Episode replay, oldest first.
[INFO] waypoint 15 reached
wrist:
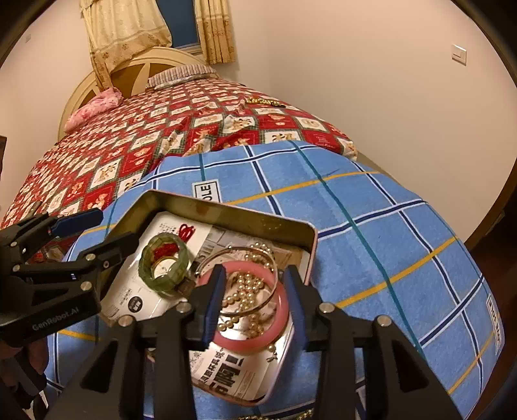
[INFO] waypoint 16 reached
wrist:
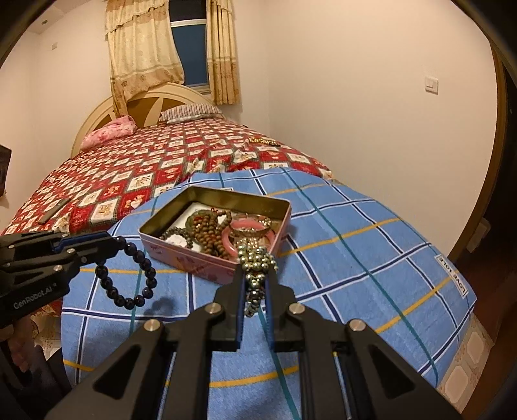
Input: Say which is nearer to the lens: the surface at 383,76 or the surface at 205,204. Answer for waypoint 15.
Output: The surface at 205,204
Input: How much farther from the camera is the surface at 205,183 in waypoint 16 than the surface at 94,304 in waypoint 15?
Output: 14.1in
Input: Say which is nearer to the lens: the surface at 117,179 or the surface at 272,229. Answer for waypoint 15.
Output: The surface at 272,229
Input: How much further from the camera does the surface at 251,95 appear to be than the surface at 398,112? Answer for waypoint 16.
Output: About 51.7in
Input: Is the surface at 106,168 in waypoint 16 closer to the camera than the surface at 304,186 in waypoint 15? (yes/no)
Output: No
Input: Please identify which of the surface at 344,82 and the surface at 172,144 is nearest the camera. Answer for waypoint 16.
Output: The surface at 172,144
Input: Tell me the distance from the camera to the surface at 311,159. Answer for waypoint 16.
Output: About 26.9in
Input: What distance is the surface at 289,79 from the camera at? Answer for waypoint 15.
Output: About 62.4in
